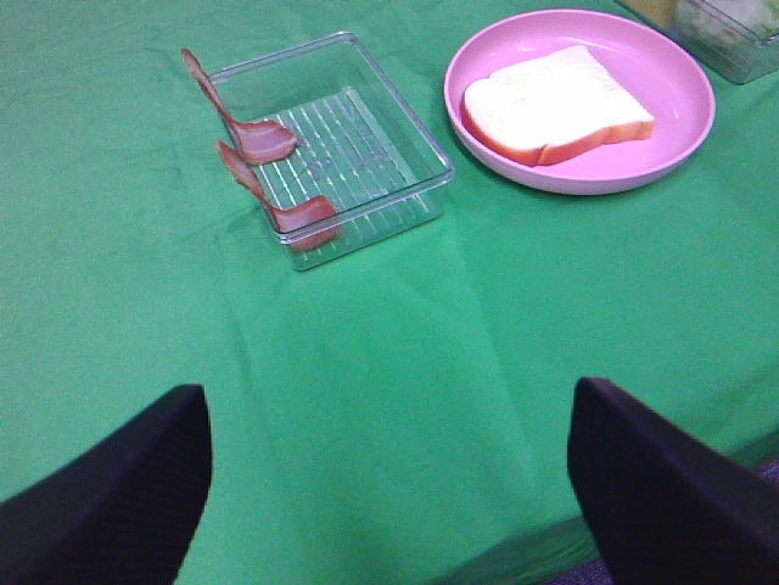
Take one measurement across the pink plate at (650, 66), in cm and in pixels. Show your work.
True size ≈ 20.8 cm
Opposite edges: (446, 102), (713, 102)
Size in the image = 713 - 446 = 267 px
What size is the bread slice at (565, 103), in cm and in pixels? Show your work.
True size ≈ 12.9 cm
Opposite edges: (469, 130), (623, 88)
Size in the image = sqrt((623 - 469)^2 + (130 - 88)^2) = 160 px
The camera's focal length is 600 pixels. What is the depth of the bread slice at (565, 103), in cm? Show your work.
Distance from the camera = focal length * true size / size in the image = 600 * 12.9 / 160 = 48.4 cm
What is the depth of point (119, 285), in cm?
42.8
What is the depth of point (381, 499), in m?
0.335
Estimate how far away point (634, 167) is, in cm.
46.9
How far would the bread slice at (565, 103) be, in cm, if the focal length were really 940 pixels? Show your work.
Distance from the camera = focal length * true size / size in the image = 940 * 12.9 / 160 = 75.8 cm
